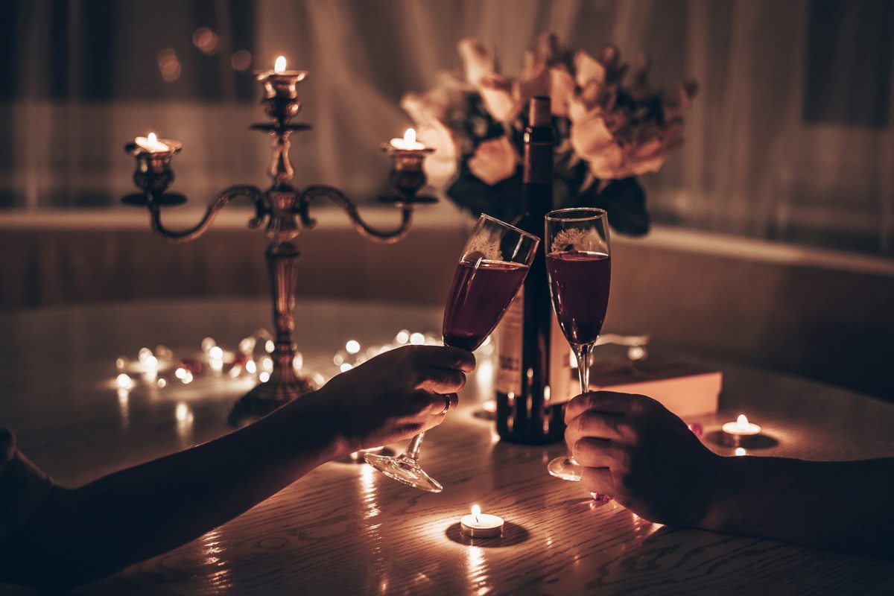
approx. length of the champagne flute seen at column 471, row 316: 21.2 cm
the glass stem seen at column 582, row 375 grip opening: 0.9 cm
larger_object the glass stem seen at column 582, row 375 vs the wine bottle: the wine bottle
